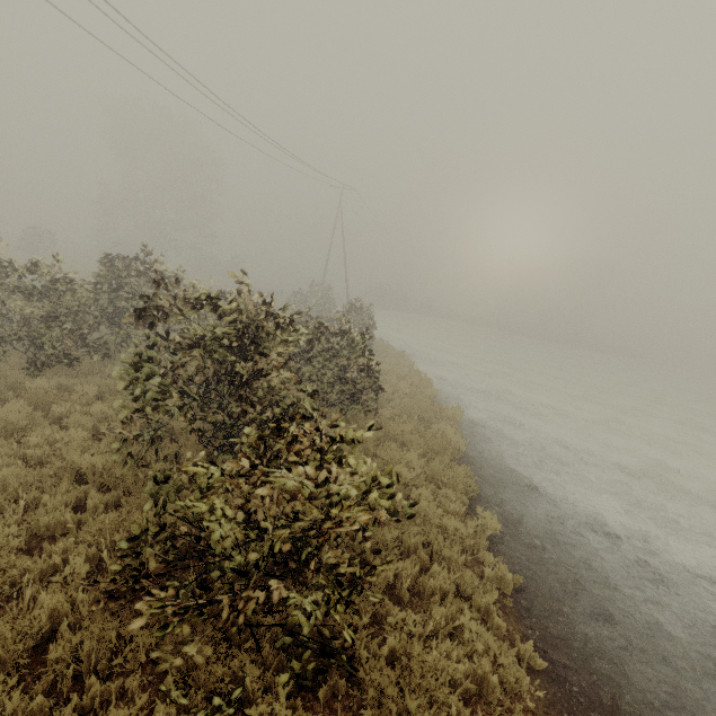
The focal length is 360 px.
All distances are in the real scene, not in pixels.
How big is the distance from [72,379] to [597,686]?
37.6 feet

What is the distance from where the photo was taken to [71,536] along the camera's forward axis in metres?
4.92

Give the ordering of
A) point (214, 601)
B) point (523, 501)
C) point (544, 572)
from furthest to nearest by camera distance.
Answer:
1. point (523, 501)
2. point (544, 572)
3. point (214, 601)

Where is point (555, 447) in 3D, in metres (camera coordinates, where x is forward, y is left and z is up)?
(12.43, -6.82, -3.09)

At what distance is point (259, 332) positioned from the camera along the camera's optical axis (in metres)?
6.32

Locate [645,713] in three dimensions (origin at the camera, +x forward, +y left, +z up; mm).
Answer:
(4250, -3399, -4196)

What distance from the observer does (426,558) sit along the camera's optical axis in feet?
18.6

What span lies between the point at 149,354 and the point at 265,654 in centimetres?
419

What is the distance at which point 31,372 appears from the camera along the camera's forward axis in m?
8.70

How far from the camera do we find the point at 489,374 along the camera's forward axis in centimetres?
2269

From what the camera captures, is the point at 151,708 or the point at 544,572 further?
the point at 544,572

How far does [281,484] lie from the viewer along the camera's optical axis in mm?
2848

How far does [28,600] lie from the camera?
4177 millimetres

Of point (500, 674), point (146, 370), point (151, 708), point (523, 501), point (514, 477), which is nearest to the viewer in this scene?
point (151, 708)

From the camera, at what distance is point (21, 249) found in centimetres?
3478

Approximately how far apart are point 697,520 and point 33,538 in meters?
14.0

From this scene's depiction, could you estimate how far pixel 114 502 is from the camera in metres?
5.81

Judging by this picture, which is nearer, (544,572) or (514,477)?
(544,572)

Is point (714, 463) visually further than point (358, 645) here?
Yes

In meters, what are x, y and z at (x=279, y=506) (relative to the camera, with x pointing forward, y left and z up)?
(2.86, 0.62, -1.18)

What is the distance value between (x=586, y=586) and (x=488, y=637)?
3031 millimetres
